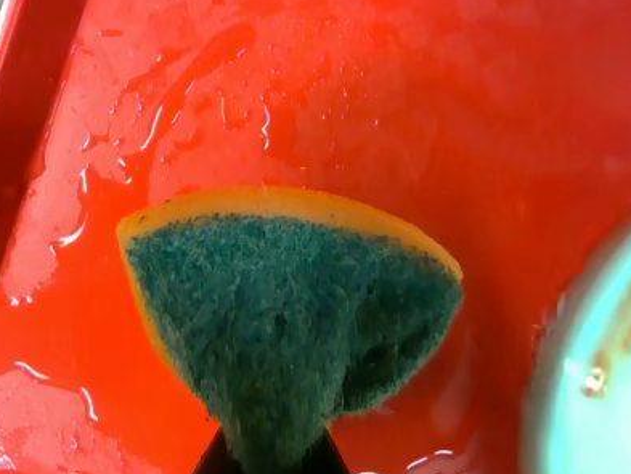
How far does the camera sit from the spot at pixel <477, 473>, in meters? Round it. Reply in plain English.

The camera is separated from the spot at pixel <477, 473> by 0.18 m.

I want the one farther from the camera, the spot at pixel <203, 68> or the spot at pixel <493, 188>. Reply in plain English.

Between the spot at pixel <203, 68> and the spot at pixel <493, 188>, the object deeper in the scene is the spot at pixel <493, 188>.

between the spot at pixel <455, 167> and the spot at pixel <132, 367> which is further from camera
Reply in plain English.

Of the spot at pixel <455, 167> and the spot at pixel <132, 367>, the one sitting further away is the spot at pixel <455, 167>.

Say the depth of the spot at pixel <204, 98>. I need it in meters. Round it. Reply in plain English.

The distance from the camera to the spot at pixel <204, 98> comes out to 0.14 m.

Quick one: depth of the spot at pixel <373, 161>, in meters? Round it. Reply in plain English.

The spot at pixel <373, 161> is at a depth of 0.16 m.

For the log: distance between the spot at pixel <373, 161> and the spot at pixel <132, 367>, in meters? Round it. Reply in plain English.

The real-world distance between the spot at pixel <373, 161> and the spot at pixel <132, 367> is approximately 0.09 m.

